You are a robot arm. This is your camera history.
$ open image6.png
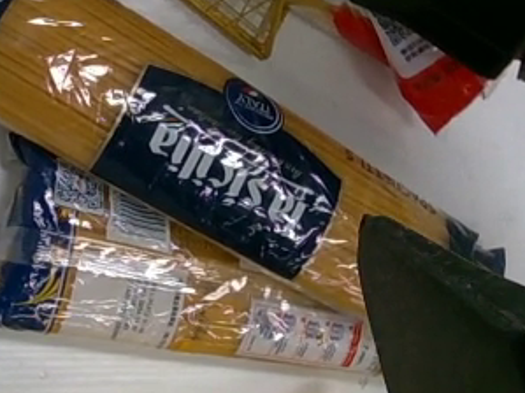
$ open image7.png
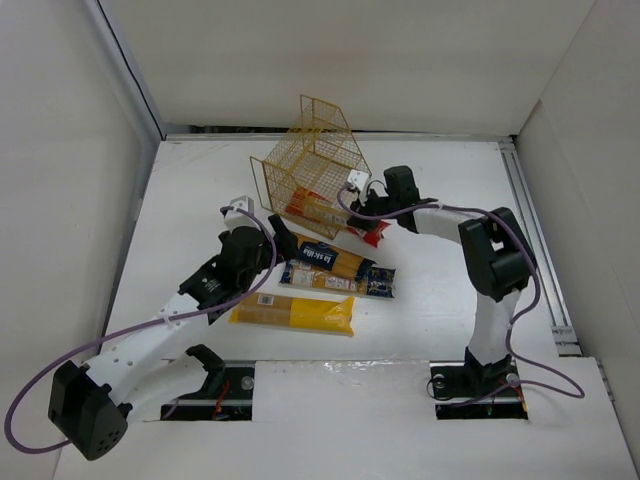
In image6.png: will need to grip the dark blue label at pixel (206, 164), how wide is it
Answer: 2.7 in.
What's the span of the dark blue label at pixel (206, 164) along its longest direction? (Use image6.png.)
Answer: 4.0 in.
